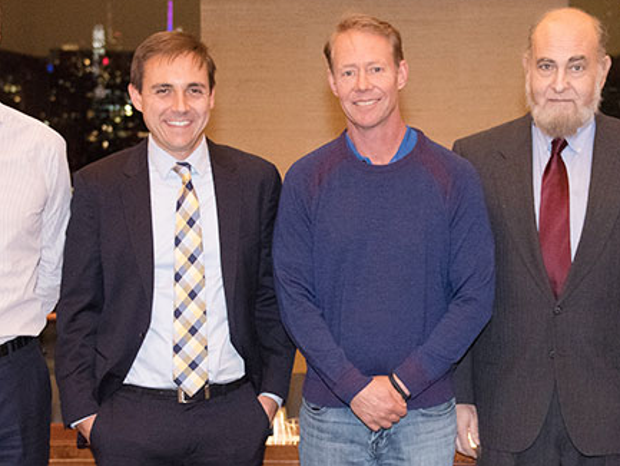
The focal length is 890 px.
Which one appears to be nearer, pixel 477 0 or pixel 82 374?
pixel 82 374

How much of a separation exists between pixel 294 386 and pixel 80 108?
2985 millimetres

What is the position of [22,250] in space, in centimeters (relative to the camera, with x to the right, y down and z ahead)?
(-80, 5, 257)

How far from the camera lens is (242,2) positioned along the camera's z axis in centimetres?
556

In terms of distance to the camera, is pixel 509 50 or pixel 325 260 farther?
pixel 509 50

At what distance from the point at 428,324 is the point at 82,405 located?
94cm

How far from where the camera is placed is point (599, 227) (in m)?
2.32

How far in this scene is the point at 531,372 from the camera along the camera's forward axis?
93.0 inches

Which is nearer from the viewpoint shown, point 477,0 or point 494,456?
point 494,456

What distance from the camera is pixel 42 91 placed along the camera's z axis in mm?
6336

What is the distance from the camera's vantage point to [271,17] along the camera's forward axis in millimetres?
5546

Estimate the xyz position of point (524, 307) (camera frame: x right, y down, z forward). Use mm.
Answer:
(576, 200, 2365)

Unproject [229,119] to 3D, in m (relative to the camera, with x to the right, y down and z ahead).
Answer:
(-0.50, -0.71, 5.64)

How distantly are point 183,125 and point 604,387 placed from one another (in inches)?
52.0

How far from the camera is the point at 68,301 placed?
96.6 inches

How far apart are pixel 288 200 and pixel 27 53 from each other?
14.7ft

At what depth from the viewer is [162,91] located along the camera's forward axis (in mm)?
2406

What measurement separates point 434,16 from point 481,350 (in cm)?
342

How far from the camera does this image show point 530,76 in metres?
2.48

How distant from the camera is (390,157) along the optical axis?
2.40 metres

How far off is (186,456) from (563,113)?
4.46ft
